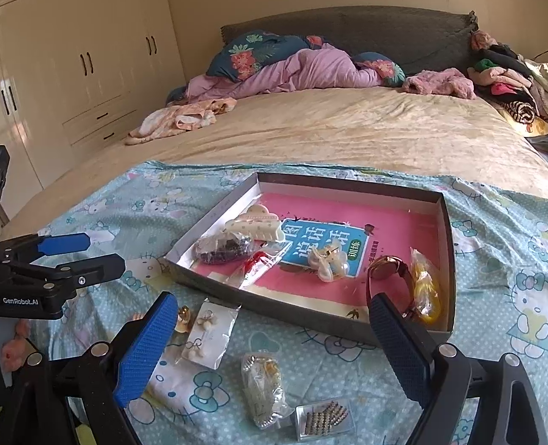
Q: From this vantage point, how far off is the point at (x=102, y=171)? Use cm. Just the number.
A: 78.1
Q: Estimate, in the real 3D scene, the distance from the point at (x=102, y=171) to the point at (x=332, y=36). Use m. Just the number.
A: 1.797
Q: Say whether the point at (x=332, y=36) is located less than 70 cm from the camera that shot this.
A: No
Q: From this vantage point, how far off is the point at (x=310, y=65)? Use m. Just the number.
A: 1.252
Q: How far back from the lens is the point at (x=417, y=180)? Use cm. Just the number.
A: 40.4
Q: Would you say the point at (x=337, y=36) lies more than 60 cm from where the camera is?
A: Yes
